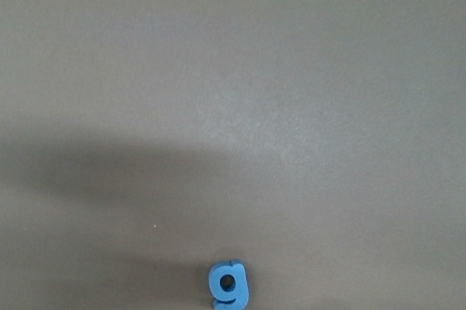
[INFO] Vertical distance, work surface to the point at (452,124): 0.0cm
